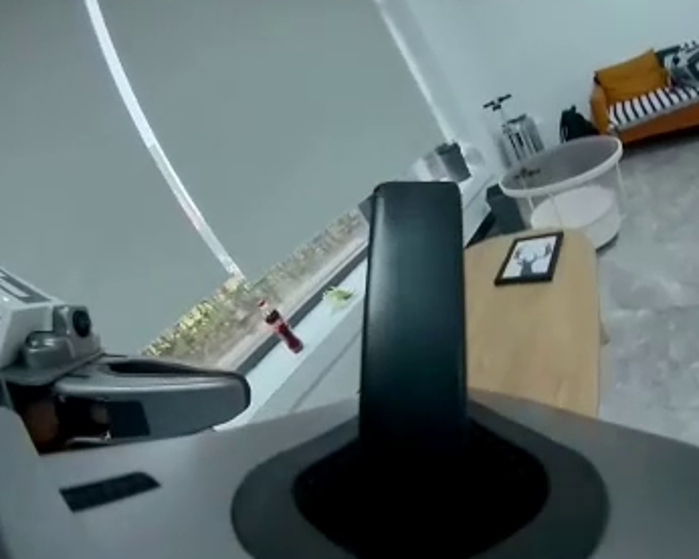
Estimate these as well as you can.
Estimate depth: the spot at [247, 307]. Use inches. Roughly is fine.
Roughly 57 in from the viewpoint.
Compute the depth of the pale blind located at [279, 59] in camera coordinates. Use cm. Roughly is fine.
Looks like 136 cm.
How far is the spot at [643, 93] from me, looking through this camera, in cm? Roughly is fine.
About 140 cm.
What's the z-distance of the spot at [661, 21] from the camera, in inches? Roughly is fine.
Depth: 42 in.
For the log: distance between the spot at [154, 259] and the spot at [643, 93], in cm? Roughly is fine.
About 334 cm.
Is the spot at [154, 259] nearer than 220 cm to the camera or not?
yep
